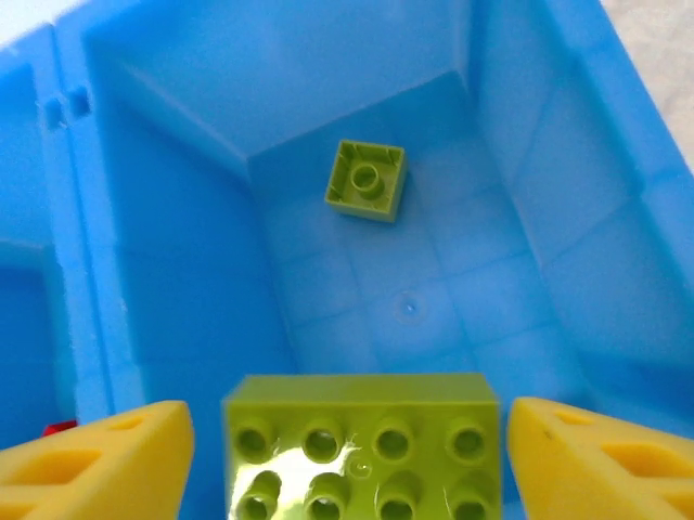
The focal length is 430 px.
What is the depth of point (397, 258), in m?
0.21
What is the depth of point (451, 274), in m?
0.20
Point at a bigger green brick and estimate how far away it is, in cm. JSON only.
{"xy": [363, 450], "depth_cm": 8.6}
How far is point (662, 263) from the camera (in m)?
0.10
